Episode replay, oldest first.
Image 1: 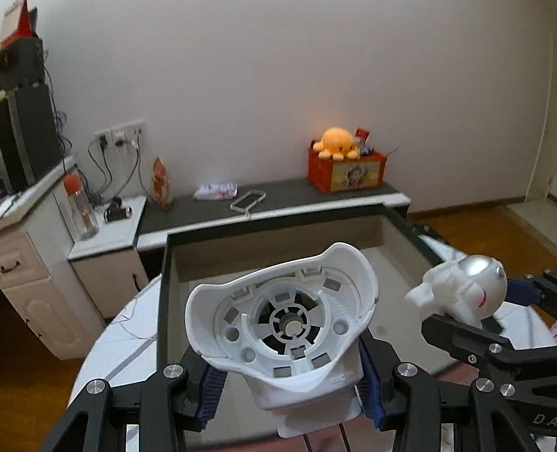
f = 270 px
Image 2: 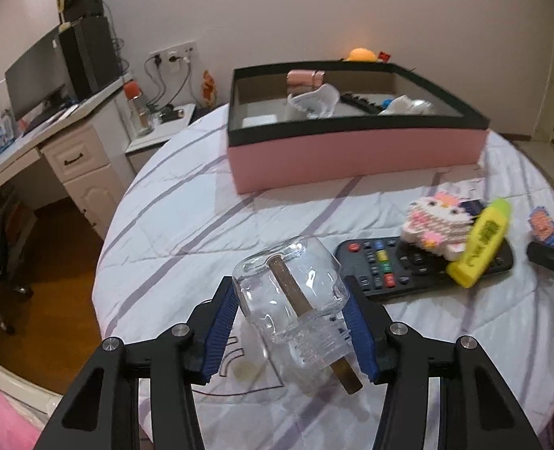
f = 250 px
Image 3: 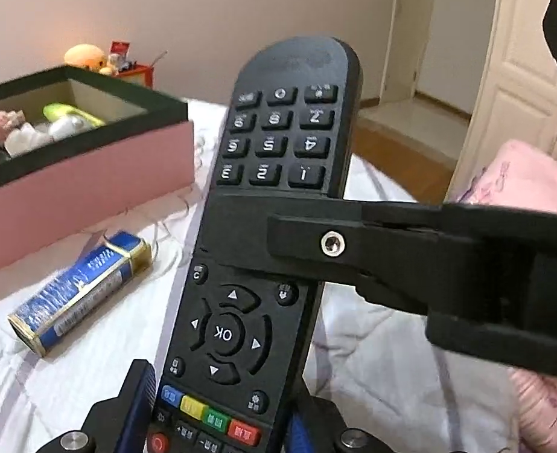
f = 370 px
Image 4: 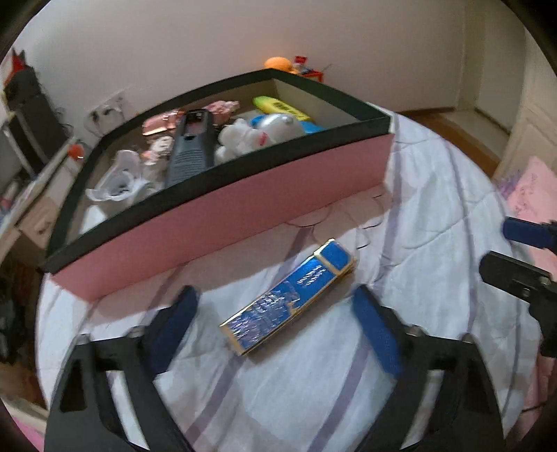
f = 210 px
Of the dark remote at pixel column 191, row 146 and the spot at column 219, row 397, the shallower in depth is the spot at column 219, row 397.
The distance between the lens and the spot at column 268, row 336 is 96 millimetres.
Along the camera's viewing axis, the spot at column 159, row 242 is 119 millimetres out.
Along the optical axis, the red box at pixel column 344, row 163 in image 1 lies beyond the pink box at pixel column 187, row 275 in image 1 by 836 millimetres.
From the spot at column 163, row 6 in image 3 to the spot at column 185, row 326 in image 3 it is 1594 millimetres.
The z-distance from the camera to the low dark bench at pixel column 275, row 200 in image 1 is 1158 millimetres.
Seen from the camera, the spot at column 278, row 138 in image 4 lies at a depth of 144 millimetres.
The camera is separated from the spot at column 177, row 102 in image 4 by 244 millimetres.
